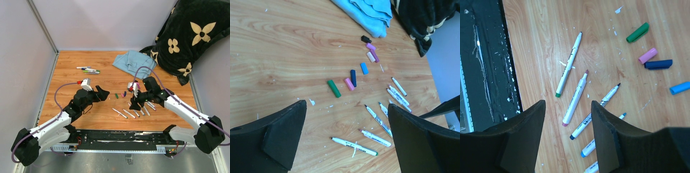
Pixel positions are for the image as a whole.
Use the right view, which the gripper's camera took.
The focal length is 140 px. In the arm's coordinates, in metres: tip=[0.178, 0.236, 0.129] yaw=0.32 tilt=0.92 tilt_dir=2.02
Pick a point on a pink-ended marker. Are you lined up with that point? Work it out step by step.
Pink-ended marker: pixel (575, 99)
Going straight down, the gripper lands at: (579, 98)
Error right in the picture ≈ -0.008 m
Error up in the picture ≈ -0.001 m
Picture right, in the arm's axes = (cos(yaw), sin(yaw)) = (cos(0.32), sin(0.32)) = (0.949, 0.315)
Picture up, in the arm's axes = (-sin(yaw), cos(yaw)) = (-0.315, 0.949)
Move = error right × picture right + error up × picture up = -0.008 × (0.949, 0.315) + (-0.001) × (-0.315, 0.949) = (-0.007, -0.003) m
New position = tip + move = (0.178, 0.236) + (-0.007, -0.003) = (0.171, 0.233) m
Length of the move = √((-0.007)² + (-0.003)²) = 0.008 m
Lined up (within 0.02 m)? 0.008 < 0.02, so yes
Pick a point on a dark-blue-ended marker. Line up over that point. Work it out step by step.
Dark-blue-ended marker: pixel (584, 123)
Going straight down, the gripper lands at: (579, 98)
Error right in the picture ≈ 0.009 m
Error up in the picture ≈ -0.044 m
Picture right, in the arm's axes = (cos(yaw), sin(yaw)) = (cos(0.32), sin(0.32)) = (0.949, 0.315)
Picture up, in the arm's axes = (-sin(yaw), cos(yaw)) = (-0.315, 0.949)
Move = error right × picture right + error up × picture up = 0.009 × (0.949, 0.315) + (-0.044) × (-0.315, 0.949) = (0.022, -0.039) m
New position = tip + move = (0.178, 0.236) + (0.022, -0.039) = (0.200, 0.197) m
Length of the move = √(0.022² + (-0.039)²) = 0.045 m
Lined up before the move (within 0.02 m)? 0.045 ≥ 0.02, so no
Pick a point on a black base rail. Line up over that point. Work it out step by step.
Black base rail: pixel (485, 64)
Going straight down, the gripper lands at: (579, 98)
Error right in the picture ≈ -0.209 m
Error up in the picture ≈ 0.070 m
Picture right, in the arm's axes = (cos(yaw), sin(yaw)) = (cos(0.32), sin(0.32)) = (0.949, 0.315)
Picture up, in the arm's axes = (-sin(yaw), cos(yaw)) = (-0.315, 0.949)
Move = error right × picture right + error up × picture up = -0.209 × (0.949, 0.315) + 0.070 × (-0.315, 0.949) = (-0.220, 0.001) m
New position = tip + move = (0.178, 0.236) + (-0.220, 0.001) = (-0.042, 0.237) m
Length of the move = √((-0.220)² + 0.001²) = 0.220 m
Lined up before the move (within 0.02 m)? 0.220 ≥ 0.02, so no
